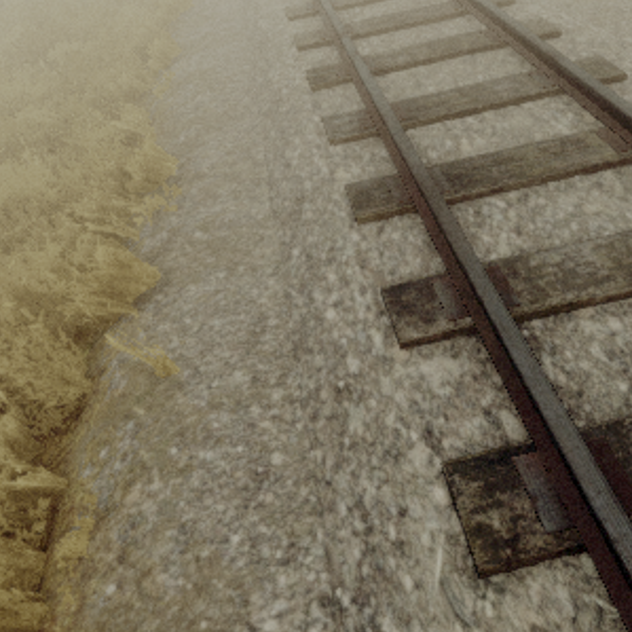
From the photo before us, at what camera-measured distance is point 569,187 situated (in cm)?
435

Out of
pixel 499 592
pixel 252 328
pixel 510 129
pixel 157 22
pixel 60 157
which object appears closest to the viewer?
pixel 499 592

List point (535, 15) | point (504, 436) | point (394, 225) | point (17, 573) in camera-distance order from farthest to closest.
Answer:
point (535, 15), point (394, 225), point (17, 573), point (504, 436)

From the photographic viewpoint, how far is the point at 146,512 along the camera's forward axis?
10.9 ft

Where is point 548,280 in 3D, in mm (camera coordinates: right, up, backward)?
(1254, 209, -3628)

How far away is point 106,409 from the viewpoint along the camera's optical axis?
409 cm

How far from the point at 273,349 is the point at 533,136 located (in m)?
2.61

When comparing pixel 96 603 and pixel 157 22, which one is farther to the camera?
pixel 157 22

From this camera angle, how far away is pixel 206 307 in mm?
4346

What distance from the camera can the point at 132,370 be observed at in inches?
165

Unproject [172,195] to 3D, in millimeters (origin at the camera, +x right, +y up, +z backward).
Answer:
(-1222, 1047, -5691)

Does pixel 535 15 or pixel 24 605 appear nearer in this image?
pixel 24 605

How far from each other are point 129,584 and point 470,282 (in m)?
2.11

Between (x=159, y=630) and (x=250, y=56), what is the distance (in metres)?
6.66

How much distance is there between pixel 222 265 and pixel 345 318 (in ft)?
4.00

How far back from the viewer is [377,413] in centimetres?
327

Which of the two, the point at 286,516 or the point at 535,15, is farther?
the point at 535,15

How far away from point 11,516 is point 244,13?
770 centimetres

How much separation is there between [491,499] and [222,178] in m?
3.74

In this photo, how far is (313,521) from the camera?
10.1ft

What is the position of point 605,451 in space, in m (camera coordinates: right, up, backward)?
(1.17, -0.53, -2.80)

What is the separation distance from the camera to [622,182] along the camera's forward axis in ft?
14.0

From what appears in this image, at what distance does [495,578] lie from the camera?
258 centimetres
